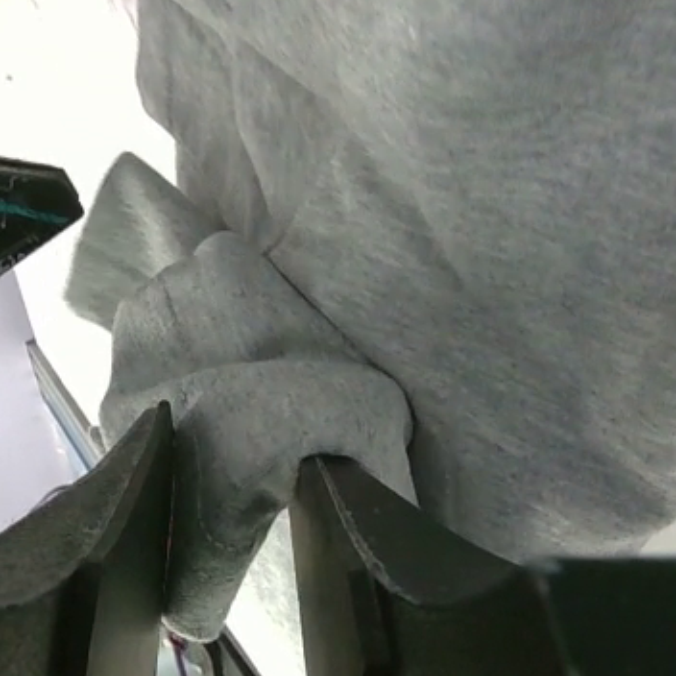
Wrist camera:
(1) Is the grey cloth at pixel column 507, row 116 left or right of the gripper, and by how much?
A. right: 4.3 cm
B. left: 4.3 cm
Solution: A. right: 4.3 cm
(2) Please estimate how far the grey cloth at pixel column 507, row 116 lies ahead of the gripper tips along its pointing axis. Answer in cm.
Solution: 1.6 cm.
